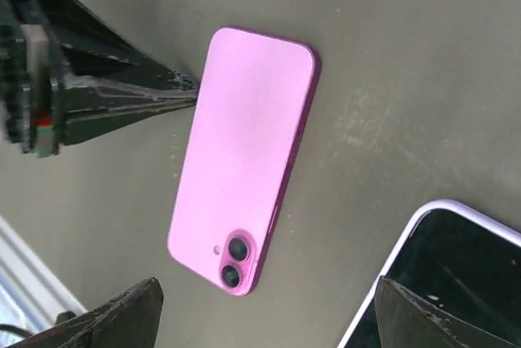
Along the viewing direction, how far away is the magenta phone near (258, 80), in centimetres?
22.2 centimetres
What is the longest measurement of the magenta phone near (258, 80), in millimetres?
144 millimetres
